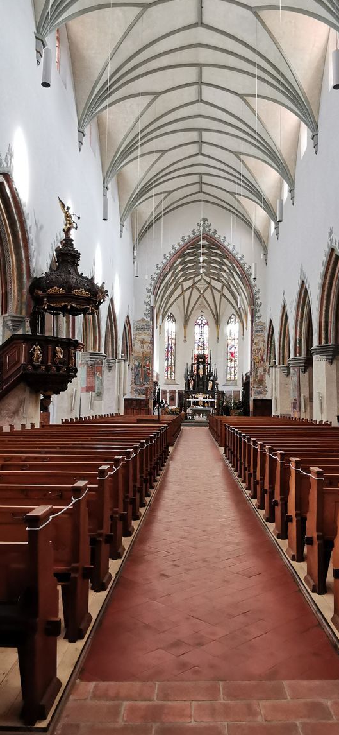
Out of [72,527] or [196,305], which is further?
[196,305]

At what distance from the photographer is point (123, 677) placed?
8.81 feet

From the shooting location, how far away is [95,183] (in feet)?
62.7

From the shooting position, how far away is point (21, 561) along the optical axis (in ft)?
7.70

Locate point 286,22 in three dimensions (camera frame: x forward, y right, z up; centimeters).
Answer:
(1478, 313, 913)

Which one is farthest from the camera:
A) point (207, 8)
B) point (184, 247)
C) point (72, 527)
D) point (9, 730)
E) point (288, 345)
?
point (184, 247)

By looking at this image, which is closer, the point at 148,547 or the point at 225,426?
the point at 148,547

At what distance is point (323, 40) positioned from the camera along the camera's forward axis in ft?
48.7

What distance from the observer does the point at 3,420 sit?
1088 centimetres

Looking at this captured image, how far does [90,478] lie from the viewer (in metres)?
4.17

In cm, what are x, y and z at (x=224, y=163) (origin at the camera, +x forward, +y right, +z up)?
(2547, 255, 933)

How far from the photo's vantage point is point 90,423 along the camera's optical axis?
41.3ft

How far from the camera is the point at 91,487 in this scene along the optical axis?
385cm

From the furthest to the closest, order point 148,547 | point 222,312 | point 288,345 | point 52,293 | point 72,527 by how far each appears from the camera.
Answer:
point 222,312 → point 288,345 → point 52,293 → point 148,547 → point 72,527

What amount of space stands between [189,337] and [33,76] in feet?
117

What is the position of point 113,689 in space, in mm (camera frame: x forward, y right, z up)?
(2571, -266, -1524)

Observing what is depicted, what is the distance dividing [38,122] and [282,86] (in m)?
7.77

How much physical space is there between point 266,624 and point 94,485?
4.83 ft

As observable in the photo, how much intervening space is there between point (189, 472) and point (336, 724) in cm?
808

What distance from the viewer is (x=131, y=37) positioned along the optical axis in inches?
620

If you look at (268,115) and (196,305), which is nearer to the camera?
(268,115)

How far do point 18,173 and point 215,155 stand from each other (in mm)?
16028

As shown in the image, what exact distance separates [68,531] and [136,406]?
24.2 meters
